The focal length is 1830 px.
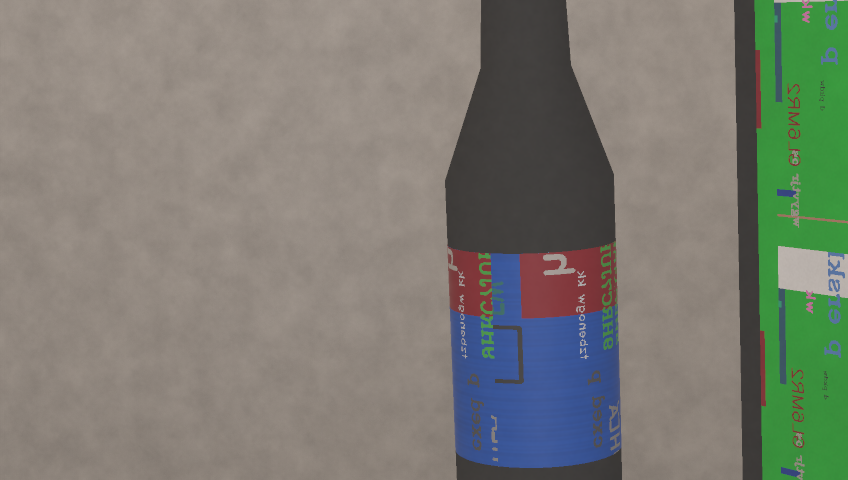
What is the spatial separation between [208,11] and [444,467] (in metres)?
0.84

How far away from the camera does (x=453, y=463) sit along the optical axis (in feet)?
9.82

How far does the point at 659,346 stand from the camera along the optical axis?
2903 millimetres

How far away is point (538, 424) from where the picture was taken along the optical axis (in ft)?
2.07

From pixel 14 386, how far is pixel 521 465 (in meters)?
2.60

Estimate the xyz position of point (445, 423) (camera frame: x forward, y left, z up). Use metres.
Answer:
(2.986, -0.035, -0.300)

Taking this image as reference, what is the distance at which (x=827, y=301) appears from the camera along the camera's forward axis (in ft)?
1.75

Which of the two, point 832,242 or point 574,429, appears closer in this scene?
point 832,242

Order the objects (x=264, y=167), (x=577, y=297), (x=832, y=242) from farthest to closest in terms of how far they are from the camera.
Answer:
(x=264, y=167) → (x=577, y=297) → (x=832, y=242)

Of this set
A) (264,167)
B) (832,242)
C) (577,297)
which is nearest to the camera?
(832,242)

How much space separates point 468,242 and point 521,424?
0.07 meters

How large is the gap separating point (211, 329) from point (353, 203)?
0.33 meters

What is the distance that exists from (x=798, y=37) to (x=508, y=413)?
175 mm

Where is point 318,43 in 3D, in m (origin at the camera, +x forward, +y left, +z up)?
(2.936, 0.169, 0.316)

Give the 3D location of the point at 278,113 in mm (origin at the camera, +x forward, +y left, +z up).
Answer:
(2965, 236, 205)

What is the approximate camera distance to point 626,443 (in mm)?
2934

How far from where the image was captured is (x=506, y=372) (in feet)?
2.07

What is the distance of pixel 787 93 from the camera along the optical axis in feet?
1.76

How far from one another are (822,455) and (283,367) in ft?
8.24

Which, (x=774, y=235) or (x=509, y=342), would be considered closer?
(x=774, y=235)

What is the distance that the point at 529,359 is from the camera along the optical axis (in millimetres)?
628

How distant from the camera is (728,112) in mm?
2831

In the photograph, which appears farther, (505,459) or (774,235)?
(505,459)
